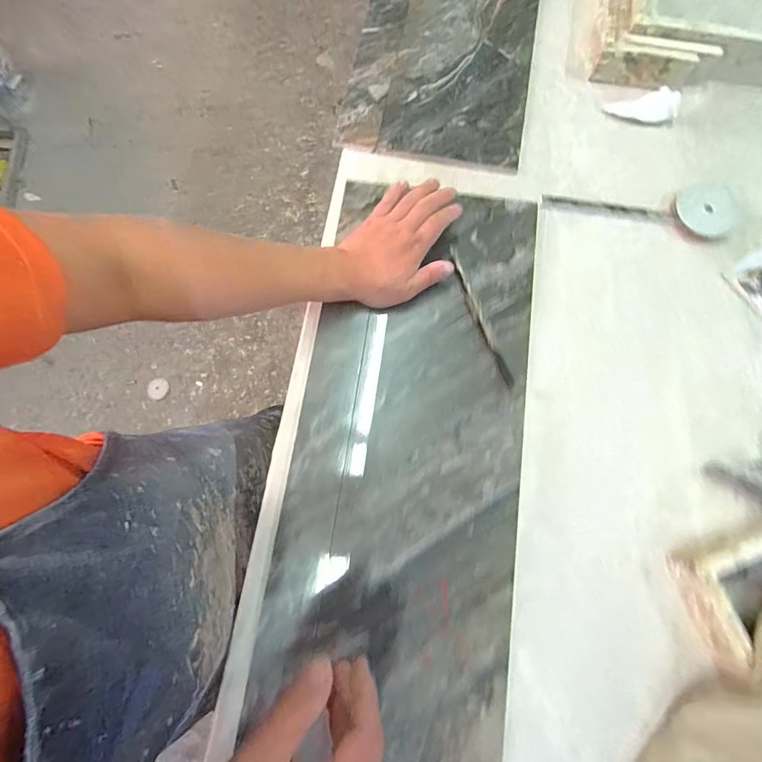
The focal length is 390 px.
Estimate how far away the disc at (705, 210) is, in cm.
49.8
